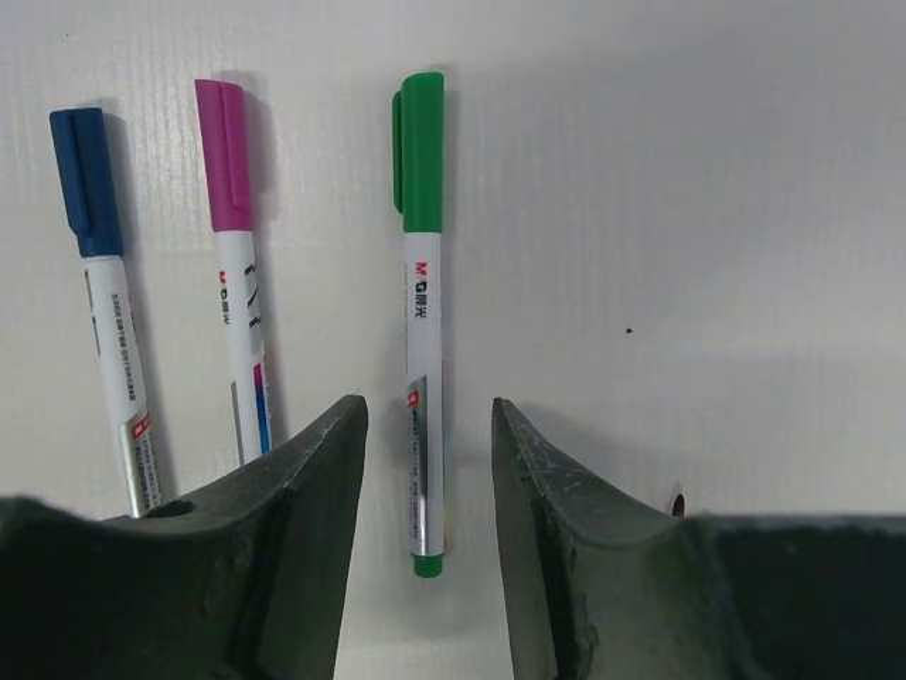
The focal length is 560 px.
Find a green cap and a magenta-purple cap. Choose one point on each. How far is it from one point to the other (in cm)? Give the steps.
Green cap: at (419, 98), depth ≈ 14.4 cm
Magenta-purple cap: at (221, 106), depth ≈ 14.7 cm
Gap across the image ≈ 5.3 cm
Depth gap = 14.7 − 14.4 = 0.3 cm
Distance = √(gap across the image² + depth gap²) = √(5.3² + 0.3²) = 5.3 cm
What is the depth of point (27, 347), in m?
0.16
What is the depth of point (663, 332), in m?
0.16
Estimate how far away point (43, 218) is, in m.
0.16
